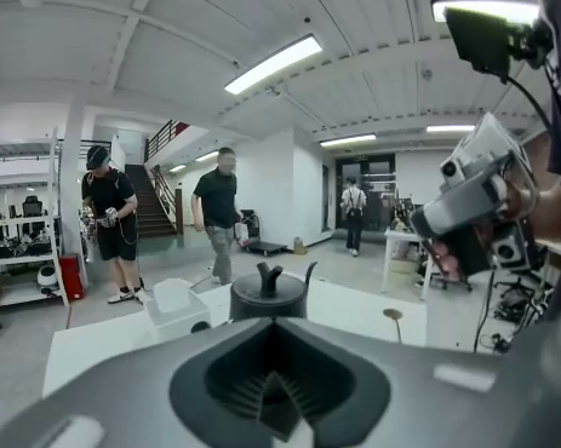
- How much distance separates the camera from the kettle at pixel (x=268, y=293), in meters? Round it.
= 0.21
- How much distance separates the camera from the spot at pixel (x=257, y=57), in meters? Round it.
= 1.74
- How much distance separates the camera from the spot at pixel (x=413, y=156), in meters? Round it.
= 4.25
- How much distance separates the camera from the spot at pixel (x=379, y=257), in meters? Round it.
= 3.53
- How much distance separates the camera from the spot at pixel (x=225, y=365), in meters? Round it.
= 0.07
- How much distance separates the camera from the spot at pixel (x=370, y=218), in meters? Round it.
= 5.20
